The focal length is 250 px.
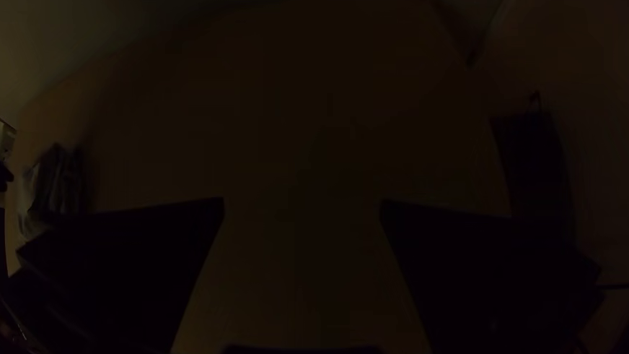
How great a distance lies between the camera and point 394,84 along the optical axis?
0.270 m

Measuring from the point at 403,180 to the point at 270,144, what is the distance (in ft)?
0.476

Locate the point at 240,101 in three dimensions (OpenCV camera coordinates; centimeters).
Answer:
(-8.8, -8.9, 27.7)

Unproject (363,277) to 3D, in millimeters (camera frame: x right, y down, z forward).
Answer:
(48, 100, 226)

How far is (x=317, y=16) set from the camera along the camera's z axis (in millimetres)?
304

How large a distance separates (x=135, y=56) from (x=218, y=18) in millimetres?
174

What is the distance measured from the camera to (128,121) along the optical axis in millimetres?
284

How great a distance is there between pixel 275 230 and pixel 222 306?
10.5cm

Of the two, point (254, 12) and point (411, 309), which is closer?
point (411, 309)

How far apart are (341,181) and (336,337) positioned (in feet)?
0.534

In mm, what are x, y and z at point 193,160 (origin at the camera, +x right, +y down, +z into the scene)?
(-139, -16, 262)

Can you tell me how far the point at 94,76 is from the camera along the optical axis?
32.3 cm

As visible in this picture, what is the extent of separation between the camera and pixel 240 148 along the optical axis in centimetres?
26.3

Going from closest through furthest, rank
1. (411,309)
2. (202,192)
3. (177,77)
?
(411,309) → (202,192) → (177,77)

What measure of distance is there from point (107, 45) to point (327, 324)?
0.620 m

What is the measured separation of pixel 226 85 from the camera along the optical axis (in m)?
0.284

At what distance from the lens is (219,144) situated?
26.6cm

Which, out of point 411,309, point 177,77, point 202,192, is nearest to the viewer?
point 411,309

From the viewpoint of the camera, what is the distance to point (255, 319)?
22.1 cm

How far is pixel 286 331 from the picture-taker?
21.7cm

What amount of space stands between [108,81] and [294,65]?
1.172 feet

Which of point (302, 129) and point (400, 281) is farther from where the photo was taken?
point (302, 129)

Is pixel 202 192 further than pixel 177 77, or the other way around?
pixel 177 77
